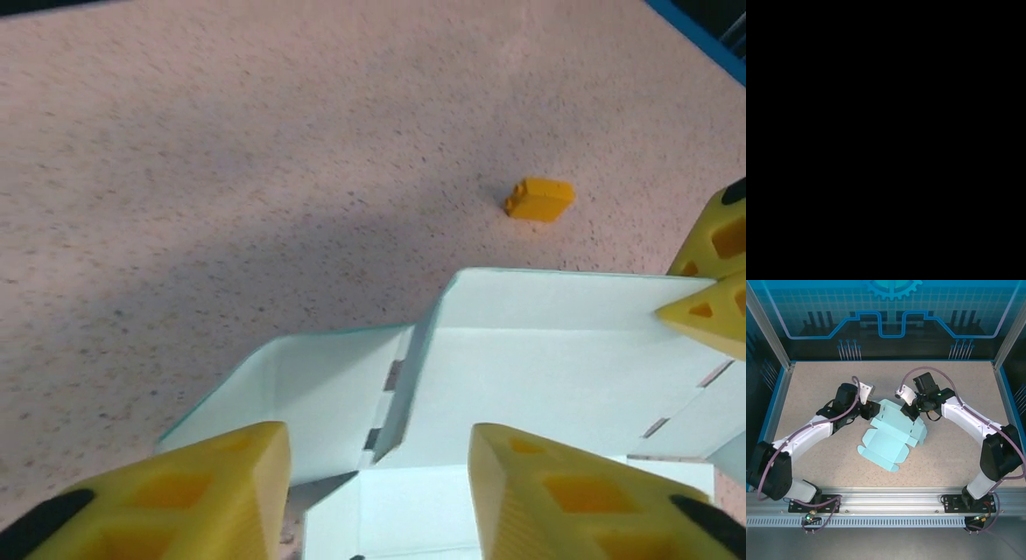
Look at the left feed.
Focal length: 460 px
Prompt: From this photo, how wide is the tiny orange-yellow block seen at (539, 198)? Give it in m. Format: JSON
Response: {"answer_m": 0.046}

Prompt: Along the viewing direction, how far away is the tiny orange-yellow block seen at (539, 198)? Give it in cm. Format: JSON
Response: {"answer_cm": 33.2}

